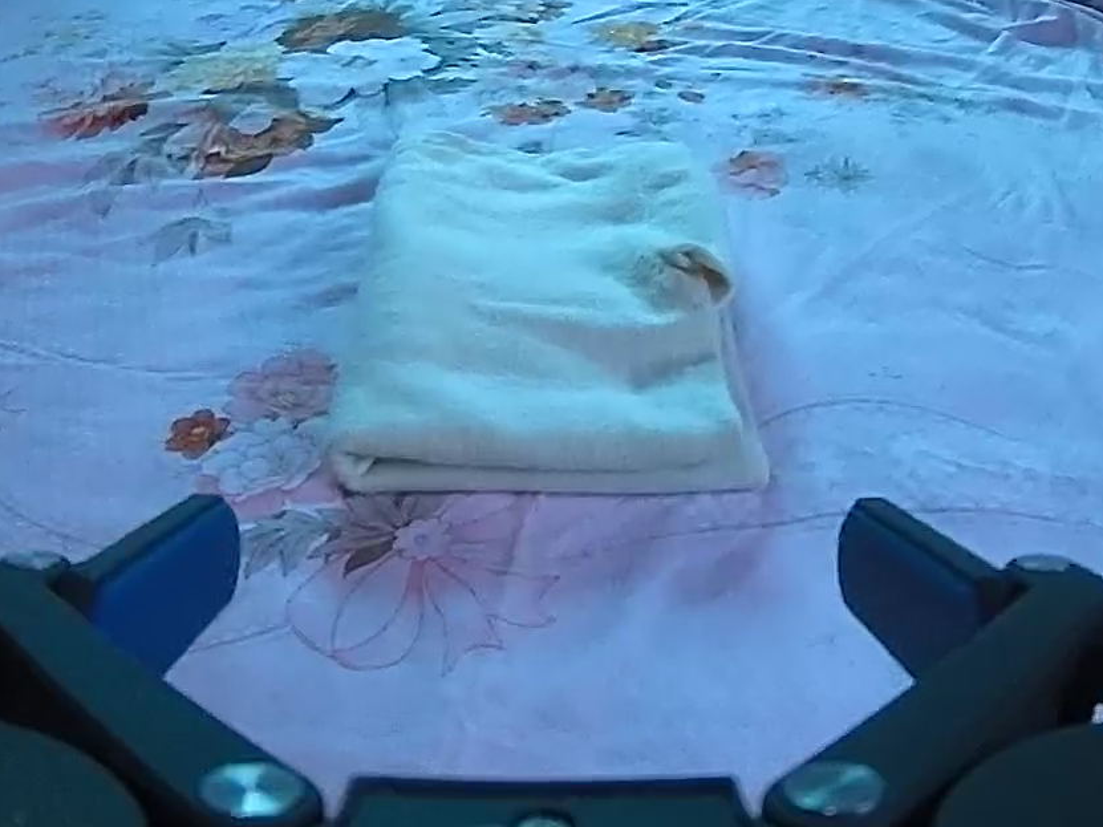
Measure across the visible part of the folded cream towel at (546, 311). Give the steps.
Physical size: about 18.0 cm
Endpoints: (350, 310), (723, 313)
Size in the image = sqrt((723 - 350)^2 + (313 - 310)^2) = 373 px
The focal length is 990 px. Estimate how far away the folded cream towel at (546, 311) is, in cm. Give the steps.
Depth = focal length * physical size / size in the image = 990 * 18.0 / 373 = 47.8 cm
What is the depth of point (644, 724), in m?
0.318
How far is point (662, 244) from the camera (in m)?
0.524
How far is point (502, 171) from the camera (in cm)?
61.8
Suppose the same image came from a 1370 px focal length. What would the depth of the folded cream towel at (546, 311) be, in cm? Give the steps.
Depth = focal length * physical size / size in the image = 1370 * 18.0 / 373 = 66.1 cm
